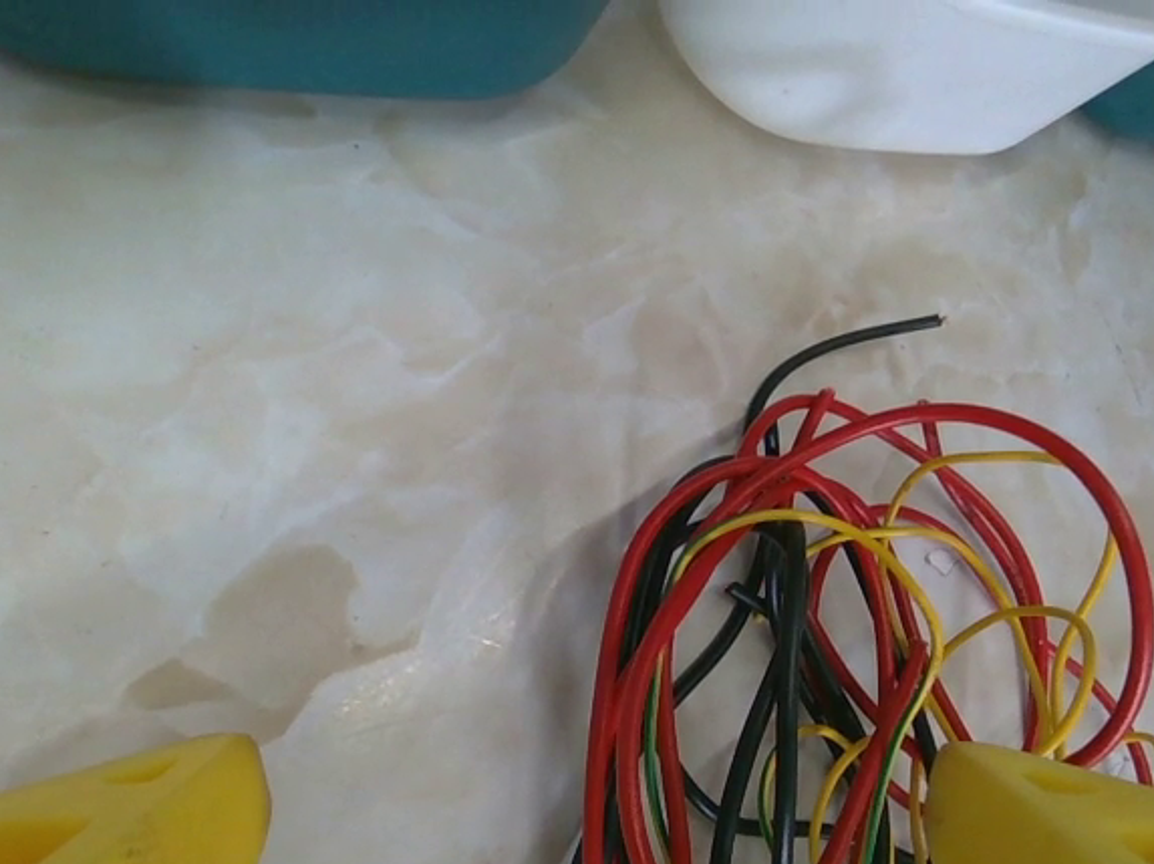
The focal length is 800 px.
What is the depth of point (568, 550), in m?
0.161
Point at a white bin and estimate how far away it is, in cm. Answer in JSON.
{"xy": [889, 75], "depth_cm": 18.4}
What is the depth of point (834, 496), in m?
0.165
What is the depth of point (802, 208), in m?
0.215
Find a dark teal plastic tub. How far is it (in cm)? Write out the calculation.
Pixel: (395, 49)
Edges: (3, 49), (574, 49)
Size in pixels = 574 - 3 = 571 px
Real size ≈ 10.4 cm
Depth = focal length × real size / size in pixels = 800 × 10.4 / 571 = 14.6 cm
